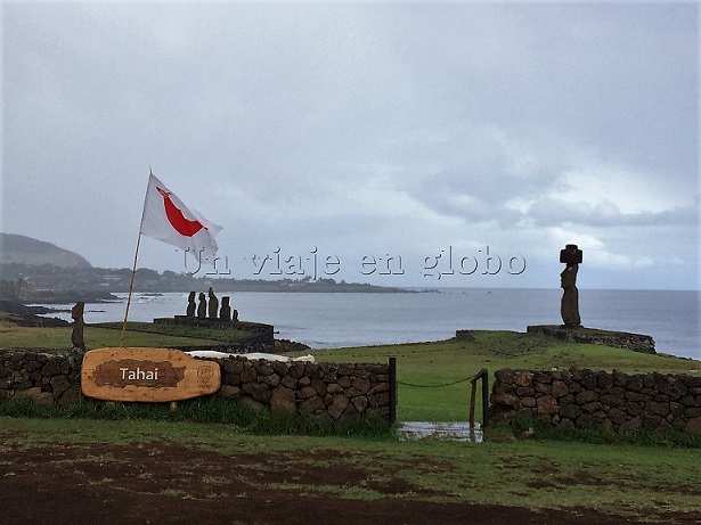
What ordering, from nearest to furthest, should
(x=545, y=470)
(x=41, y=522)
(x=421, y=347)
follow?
(x=41, y=522) < (x=545, y=470) < (x=421, y=347)

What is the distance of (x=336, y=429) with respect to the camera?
42.3 feet

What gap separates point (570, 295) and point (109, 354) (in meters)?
23.0

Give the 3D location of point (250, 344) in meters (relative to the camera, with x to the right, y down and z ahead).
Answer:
(-5.85, 4.78, 44.56)

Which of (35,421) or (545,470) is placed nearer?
(545,470)

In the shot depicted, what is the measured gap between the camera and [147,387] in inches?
535

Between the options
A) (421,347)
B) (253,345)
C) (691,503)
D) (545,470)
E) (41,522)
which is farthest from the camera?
(253,345)

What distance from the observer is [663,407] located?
43.9 ft

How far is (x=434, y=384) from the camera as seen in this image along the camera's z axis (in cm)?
1856

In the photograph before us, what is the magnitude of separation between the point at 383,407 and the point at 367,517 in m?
5.90

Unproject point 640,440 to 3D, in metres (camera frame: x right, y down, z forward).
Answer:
(4.95, 3.04, 13.07)

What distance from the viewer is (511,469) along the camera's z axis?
33.3ft

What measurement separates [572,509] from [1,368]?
10.8 m

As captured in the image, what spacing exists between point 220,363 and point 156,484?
518 centimetres

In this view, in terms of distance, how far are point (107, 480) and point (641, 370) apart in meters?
16.5

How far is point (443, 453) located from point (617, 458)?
2668 mm

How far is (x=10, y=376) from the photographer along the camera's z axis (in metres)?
14.2

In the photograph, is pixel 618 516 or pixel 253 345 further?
pixel 253 345

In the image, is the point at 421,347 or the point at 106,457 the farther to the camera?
the point at 421,347

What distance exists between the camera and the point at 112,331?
4069cm

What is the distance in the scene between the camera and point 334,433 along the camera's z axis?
12820 mm

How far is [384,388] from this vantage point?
43.9 ft

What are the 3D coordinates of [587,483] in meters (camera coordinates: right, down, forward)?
(2.96, 2.76, 9.53)
